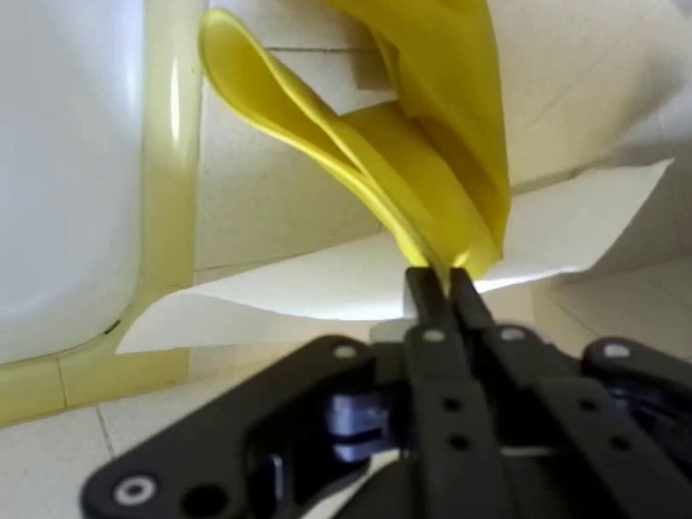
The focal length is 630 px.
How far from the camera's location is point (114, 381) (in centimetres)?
31.9

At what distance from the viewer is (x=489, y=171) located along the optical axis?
207 mm

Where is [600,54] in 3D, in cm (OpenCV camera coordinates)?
(14.6, -11.9, 36.5)

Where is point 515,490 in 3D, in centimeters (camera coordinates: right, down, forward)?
(2.3, 3.1, 8.7)

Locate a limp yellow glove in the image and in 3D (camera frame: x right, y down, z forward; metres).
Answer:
(452, 79), at (0.035, -0.060, 0.209)

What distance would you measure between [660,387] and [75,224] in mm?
246

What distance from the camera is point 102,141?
0.869ft

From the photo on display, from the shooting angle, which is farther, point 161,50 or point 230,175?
point 230,175

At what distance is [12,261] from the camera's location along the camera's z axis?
277mm

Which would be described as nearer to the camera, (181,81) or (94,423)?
(181,81)

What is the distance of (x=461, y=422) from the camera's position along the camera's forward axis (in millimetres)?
94

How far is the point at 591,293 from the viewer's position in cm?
49.6

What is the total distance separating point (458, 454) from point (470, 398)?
0.048 feet

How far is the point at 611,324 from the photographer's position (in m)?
0.469

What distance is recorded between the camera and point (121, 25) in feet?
0.798

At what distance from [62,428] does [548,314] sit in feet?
1.083

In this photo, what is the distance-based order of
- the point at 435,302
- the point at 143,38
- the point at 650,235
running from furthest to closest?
the point at 650,235 → the point at 143,38 → the point at 435,302

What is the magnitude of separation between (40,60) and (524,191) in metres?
0.285
